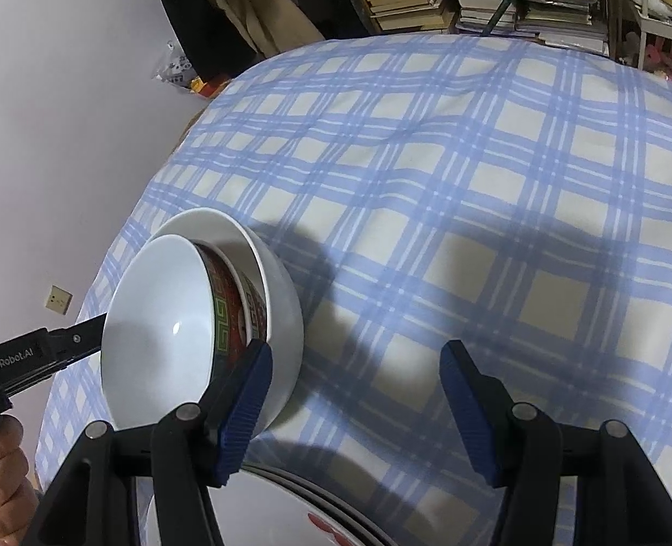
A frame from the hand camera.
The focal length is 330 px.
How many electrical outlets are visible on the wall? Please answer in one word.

One

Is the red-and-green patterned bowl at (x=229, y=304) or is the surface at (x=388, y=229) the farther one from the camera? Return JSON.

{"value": "surface at (x=388, y=229)"}

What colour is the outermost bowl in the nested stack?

The outermost bowl is white.

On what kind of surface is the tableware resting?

The tableware is resting on a surface covered with a blue and white checked cloth.

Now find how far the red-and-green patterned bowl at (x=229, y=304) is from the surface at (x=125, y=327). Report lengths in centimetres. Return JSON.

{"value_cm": 9.8}

